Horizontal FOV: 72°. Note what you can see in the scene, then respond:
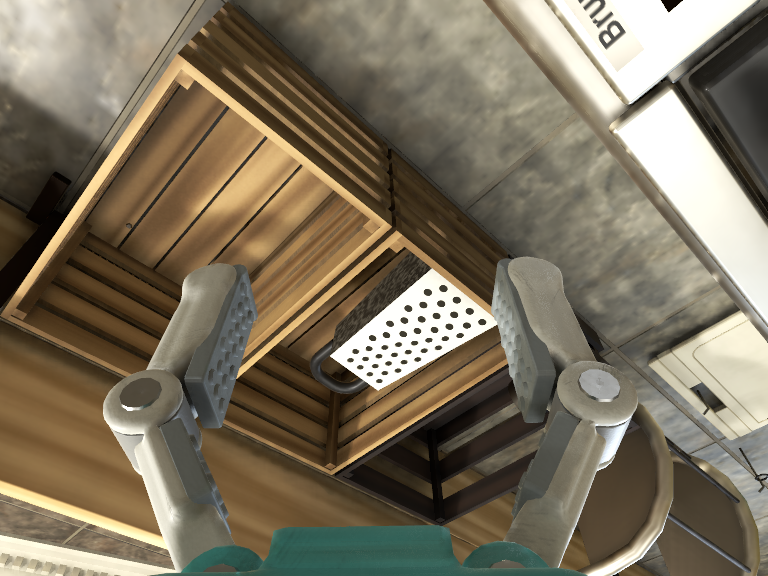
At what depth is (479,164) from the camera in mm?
674

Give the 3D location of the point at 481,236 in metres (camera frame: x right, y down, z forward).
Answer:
(0.131, -0.069, 0.713)

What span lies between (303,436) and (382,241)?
0.392m

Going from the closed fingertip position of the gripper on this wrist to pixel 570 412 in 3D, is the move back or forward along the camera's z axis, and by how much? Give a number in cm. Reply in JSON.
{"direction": "back", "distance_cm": 3.2}

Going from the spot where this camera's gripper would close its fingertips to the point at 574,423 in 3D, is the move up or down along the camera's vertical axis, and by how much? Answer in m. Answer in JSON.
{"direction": "down", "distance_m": 0.019}

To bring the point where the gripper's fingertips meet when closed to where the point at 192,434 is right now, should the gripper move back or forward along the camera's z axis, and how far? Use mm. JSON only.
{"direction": "back", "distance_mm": 33}

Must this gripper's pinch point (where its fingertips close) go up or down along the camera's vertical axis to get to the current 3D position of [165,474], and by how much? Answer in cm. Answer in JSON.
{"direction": "down", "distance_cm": 2.5}

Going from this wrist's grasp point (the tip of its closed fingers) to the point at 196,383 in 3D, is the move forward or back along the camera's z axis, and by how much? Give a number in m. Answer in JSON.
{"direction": "back", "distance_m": 0.026}

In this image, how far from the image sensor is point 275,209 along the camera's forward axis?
699 millimetres

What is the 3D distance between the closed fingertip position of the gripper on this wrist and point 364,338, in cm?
53.2

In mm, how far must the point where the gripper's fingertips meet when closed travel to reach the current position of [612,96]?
110

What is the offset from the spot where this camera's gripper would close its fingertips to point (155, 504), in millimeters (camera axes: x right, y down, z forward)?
(-32, 29, -41)

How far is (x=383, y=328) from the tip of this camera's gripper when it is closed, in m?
0.518

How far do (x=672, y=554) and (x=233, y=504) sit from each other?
727 mm

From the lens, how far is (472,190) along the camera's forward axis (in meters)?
0.697

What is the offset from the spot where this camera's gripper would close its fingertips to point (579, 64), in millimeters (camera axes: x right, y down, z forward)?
(62, -71, 42)

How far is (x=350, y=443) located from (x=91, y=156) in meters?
0.513

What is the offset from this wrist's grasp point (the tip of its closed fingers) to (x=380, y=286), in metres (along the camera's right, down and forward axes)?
(-0.002, -0.005, 0.552)

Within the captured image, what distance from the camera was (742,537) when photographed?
2.721 feet

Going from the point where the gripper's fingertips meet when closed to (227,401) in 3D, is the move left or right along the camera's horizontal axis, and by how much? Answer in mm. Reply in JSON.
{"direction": "left", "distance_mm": 29}
